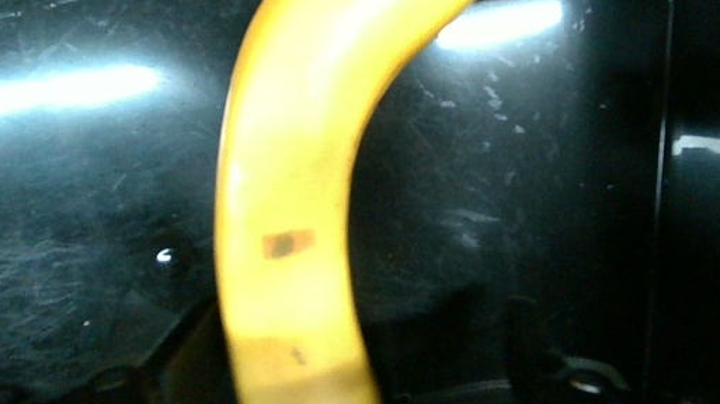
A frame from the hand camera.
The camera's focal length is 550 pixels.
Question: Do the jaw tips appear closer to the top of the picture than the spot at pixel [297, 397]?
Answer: yes

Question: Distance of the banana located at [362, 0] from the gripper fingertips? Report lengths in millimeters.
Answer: 100 mm

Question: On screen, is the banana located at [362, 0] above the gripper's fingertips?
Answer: yes

